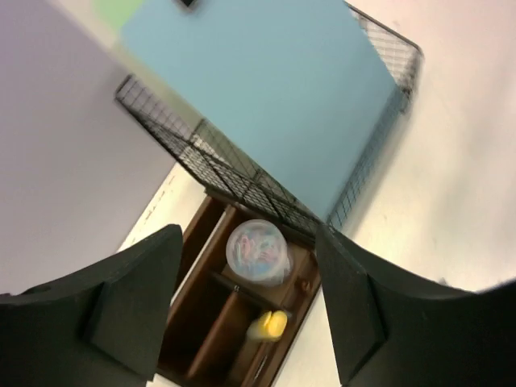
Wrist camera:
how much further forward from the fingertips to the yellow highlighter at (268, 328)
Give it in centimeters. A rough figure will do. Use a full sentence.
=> The fingertips would come level with the yellow highlighter at (268, 328) after a forward move of 1 centimeter.
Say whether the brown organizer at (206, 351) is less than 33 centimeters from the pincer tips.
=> Yes.
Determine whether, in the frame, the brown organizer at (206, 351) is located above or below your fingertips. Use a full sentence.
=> In the frame, the brown organizer at (206, 351) is below the fingertips.
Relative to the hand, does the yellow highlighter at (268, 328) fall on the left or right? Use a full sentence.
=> With the gripper as reference, the yellow highlighter at (268, 328) sits to the right.
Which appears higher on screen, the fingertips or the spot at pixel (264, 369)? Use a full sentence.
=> The fingertips are higher in the image.
